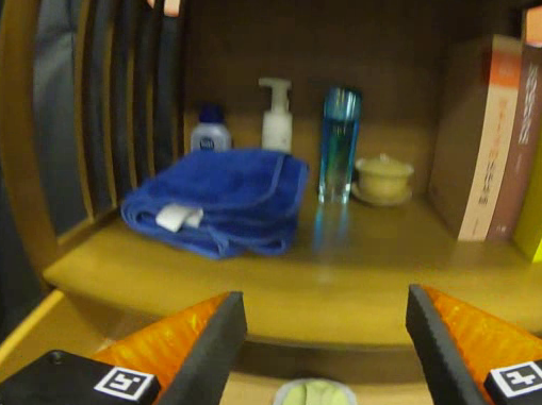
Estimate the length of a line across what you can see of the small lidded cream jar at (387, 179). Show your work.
True size ≈ 7.8 cm
Edges: (356, 178), (411, 181)
Size in pixels = √((411 − 356)² + (181 − 178)²) = 55 px
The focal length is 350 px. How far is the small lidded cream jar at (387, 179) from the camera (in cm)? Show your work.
Depth = focal length × true size ÷ size in pixels = 350 × 7.8 ÷ 55 = 49.6 cm
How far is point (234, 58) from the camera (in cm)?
51.8
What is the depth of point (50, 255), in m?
0.25
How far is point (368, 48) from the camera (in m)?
0.51
